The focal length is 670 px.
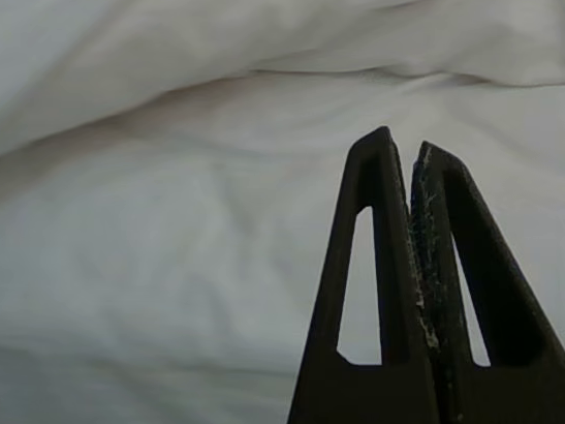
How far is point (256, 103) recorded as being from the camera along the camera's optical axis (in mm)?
555

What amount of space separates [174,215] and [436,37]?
25.9 centimetres

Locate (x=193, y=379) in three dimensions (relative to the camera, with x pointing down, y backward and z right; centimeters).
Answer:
(10.9, -44.9, -5.6)

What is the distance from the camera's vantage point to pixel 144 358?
447mm

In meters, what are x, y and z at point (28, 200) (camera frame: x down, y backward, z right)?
(-0.009, -0.495, -0.177)

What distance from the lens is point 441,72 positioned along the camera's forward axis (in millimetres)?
570

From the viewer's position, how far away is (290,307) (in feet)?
1.424

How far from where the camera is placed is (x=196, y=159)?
0.518 metres

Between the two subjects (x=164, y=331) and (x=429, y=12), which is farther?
(x=429, y=12)

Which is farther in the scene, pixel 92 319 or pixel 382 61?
pixel 382 61

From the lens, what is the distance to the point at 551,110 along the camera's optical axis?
52.8 cm

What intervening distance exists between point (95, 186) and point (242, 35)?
151 millimetres

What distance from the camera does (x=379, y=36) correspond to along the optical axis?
0.544 meters

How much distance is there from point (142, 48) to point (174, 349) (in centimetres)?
19.8

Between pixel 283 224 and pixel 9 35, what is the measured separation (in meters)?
0.204

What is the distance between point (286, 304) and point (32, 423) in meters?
0.217

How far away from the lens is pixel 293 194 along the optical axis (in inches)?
18.75

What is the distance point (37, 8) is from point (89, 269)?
168 mm

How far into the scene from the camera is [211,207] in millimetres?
482

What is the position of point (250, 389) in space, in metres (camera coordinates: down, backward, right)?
(0.116, -0.446, -0.020)
